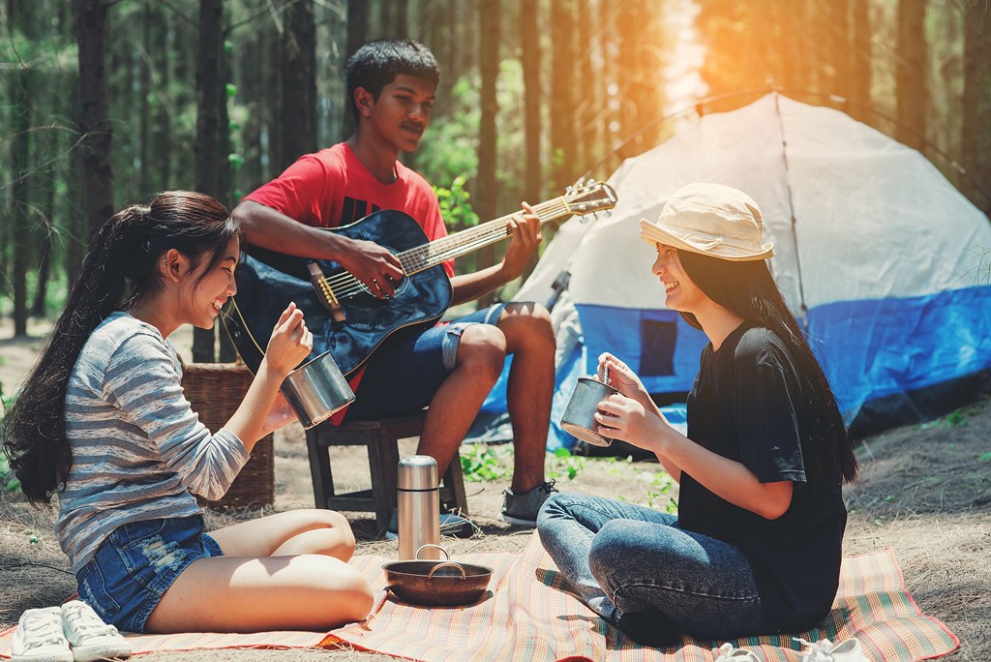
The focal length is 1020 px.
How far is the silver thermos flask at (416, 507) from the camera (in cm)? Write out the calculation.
Edges: (417, 455), (419, 559)
Real size ≈ 34.9 cm
Size in pixels = √((419 − 417)² + (559 − 455)²) = 104 px
Depth = focal length × real size / size in pixels = 1020 × 34.9 / 104 = 342.3 cm
